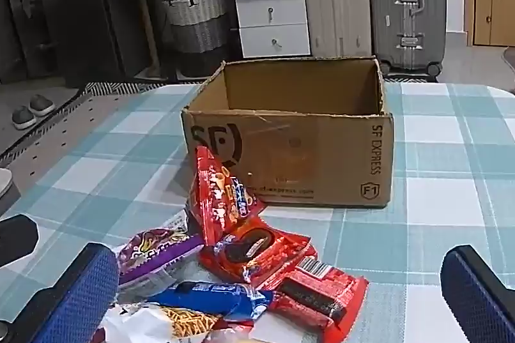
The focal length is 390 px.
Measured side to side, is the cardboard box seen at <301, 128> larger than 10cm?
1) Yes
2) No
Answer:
1
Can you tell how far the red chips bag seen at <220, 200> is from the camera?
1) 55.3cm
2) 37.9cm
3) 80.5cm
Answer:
2
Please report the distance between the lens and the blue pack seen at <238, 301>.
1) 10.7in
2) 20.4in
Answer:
1
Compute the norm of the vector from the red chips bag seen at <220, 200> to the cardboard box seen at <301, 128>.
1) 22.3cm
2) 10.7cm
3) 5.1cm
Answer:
2
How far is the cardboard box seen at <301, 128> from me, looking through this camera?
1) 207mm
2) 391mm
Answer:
2
